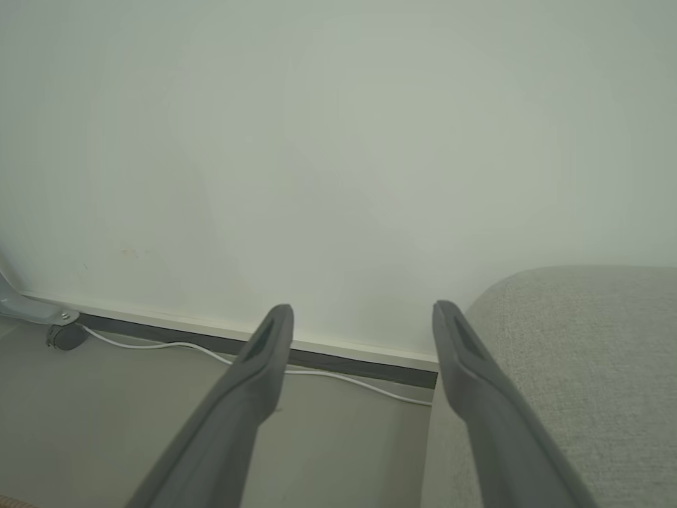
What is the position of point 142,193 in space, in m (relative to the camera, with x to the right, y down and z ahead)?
(-0.310, -0.094, 0.574)

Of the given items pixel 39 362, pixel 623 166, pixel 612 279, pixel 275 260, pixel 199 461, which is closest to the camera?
pixel 199 461

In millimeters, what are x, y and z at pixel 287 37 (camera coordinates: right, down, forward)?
(-56, -237, 401)

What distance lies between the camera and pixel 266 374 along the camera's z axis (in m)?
0.084

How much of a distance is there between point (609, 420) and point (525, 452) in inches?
5.24

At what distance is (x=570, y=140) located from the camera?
1.184ft

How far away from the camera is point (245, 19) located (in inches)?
15.96

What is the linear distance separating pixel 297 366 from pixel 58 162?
20.82 inches

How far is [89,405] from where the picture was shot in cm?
61.0

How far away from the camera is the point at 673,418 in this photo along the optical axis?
136mm

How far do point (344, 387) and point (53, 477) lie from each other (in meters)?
0.456

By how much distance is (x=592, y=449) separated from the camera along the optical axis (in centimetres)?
13.7

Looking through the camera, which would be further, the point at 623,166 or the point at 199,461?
the point at 623,166

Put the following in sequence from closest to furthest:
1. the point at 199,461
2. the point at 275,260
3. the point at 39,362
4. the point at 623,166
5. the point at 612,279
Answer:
the point at 199,461
the point at 612,279
the point at 623,166
the point at 275,260
the point at 39,362

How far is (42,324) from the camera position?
81.9cm

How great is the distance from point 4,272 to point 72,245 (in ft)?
0.923

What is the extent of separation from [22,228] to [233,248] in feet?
1.551

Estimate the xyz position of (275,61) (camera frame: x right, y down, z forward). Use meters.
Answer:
(-0.072, -0.219, 0.417)

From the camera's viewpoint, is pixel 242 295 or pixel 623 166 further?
pixel 242 295

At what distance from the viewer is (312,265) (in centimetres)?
54.8

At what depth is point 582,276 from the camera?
0.888 ft

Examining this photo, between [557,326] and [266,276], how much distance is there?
456mm
